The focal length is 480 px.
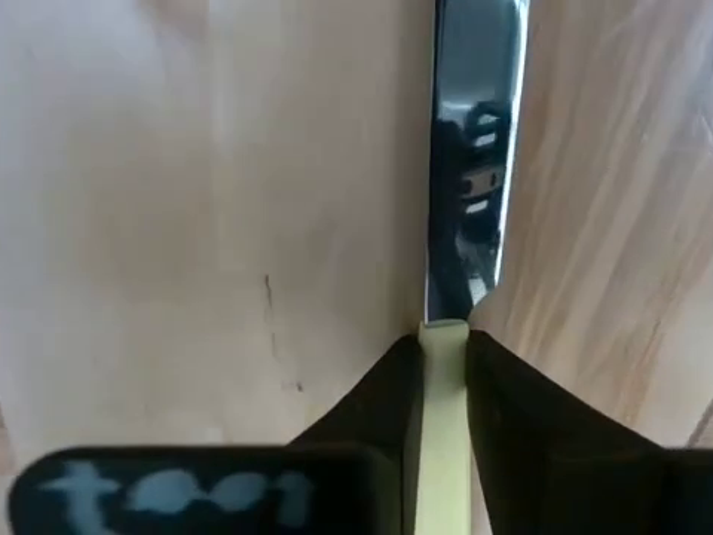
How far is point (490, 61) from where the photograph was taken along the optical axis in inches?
3.14

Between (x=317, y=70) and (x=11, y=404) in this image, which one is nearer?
(x=317, y=70)

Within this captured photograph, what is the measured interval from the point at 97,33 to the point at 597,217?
0.096 metres

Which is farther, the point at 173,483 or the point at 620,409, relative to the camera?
the point at 620,409

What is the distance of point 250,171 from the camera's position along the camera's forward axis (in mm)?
88

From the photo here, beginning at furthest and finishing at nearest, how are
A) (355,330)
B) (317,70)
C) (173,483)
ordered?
1. (355,330)
2. (317,70)
3. (173,483)

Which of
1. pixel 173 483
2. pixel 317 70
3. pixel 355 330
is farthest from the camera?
pixel 355 330

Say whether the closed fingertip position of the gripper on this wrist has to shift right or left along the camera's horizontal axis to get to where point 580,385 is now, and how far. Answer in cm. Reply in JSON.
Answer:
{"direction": "right", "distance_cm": 3.6}

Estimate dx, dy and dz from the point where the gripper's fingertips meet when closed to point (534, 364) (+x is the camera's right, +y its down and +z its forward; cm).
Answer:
(2.2, 0.3, 0.5)

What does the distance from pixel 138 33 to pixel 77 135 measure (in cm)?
2.0

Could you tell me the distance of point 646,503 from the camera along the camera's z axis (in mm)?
39

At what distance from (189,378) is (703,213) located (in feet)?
0.386

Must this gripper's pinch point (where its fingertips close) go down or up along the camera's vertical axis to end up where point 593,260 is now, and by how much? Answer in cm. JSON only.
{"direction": "up", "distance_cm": 2.2}

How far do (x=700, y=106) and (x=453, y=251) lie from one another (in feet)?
0.186

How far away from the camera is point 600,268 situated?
0.336ft

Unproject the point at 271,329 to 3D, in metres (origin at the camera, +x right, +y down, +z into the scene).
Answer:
(-0.018, 0.013, 0.103)

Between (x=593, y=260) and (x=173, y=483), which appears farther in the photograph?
(x=593, y=260)

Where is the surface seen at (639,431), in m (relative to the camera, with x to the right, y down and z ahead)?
(0.079, 0.046, 0.127)

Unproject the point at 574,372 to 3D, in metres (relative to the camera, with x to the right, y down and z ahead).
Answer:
(0.054, 0.026, 0.115)

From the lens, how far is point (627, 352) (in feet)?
0.373

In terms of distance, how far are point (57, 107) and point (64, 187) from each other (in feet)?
0.044

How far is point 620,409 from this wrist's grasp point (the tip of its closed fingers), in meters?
0.055

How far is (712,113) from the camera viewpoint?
3.51 inches

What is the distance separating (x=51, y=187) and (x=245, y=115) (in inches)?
1.41

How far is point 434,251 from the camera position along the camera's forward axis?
0.093 m

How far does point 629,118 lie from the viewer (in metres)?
0.088

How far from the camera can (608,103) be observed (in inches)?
3.42
